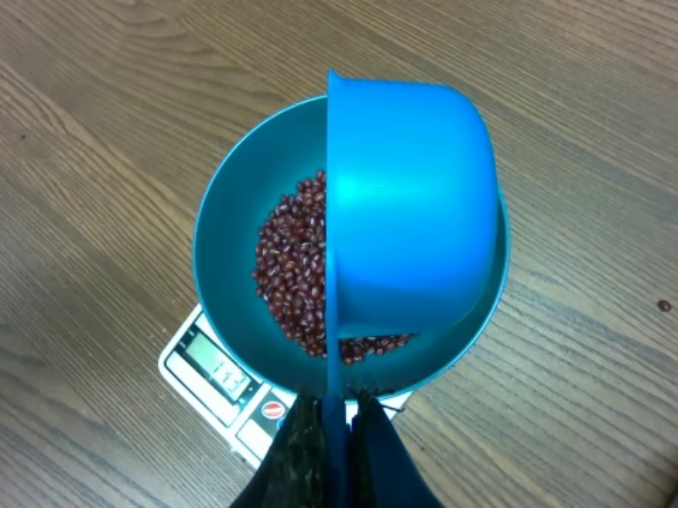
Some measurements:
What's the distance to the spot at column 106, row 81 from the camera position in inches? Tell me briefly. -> Roughly 16.3 inches.
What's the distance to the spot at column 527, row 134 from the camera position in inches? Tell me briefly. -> Roughly 13.5 inches.
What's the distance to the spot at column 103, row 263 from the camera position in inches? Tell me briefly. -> Roughly 14.7 inches.
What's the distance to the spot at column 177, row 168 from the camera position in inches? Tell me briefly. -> Roughly 15.0 inches.
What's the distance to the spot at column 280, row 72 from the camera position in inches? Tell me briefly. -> Roughly 15.3 inches.
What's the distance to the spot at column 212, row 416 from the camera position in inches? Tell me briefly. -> Roughly 12.5 inches.
